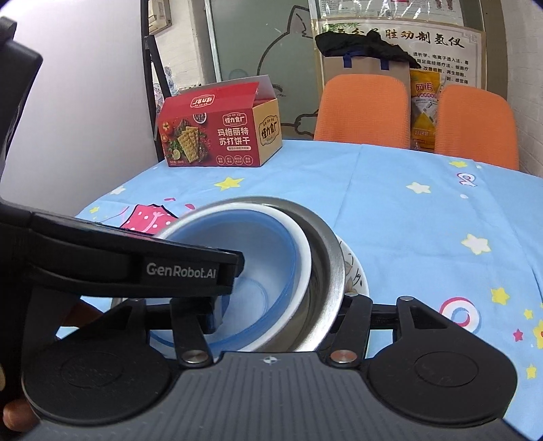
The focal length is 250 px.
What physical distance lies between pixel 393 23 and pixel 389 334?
55.44 inches

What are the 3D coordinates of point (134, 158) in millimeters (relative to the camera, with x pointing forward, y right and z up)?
(686, -422, 192)

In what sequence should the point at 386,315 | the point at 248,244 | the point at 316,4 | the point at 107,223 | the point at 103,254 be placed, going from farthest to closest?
the point at 316,4 > the point at 107,223 > the point at 248,244 > the point at 386,315 > the point at 103,254

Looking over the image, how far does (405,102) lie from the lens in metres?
0.714

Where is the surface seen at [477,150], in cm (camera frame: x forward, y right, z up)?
(66.0, 74.0, 25.2)

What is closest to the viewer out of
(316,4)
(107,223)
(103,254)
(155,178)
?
(103,254)

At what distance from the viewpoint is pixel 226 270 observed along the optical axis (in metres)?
0.096

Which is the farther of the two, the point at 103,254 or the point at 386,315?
the point at 386,315

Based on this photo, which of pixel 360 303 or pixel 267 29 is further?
pixel 267 29

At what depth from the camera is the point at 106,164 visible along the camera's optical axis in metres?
0.593

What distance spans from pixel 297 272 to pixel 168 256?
0.185 feet

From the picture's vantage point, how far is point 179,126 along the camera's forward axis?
1.487 ft

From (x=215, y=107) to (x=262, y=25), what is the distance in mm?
1268

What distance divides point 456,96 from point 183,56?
1.794 metres

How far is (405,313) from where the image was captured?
7.4 centimetres

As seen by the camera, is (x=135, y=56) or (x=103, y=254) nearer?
(x=103, y=254)

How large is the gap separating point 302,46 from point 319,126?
0.696 metres

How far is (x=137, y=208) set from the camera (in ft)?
1.159

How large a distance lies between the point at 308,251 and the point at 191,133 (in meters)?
0.417

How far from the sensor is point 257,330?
9.2 centimetres

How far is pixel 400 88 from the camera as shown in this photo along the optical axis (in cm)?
71.3

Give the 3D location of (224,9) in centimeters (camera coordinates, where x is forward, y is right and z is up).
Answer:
(121.6, -31.3, 139.3)

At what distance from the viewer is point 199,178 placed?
1.423ft
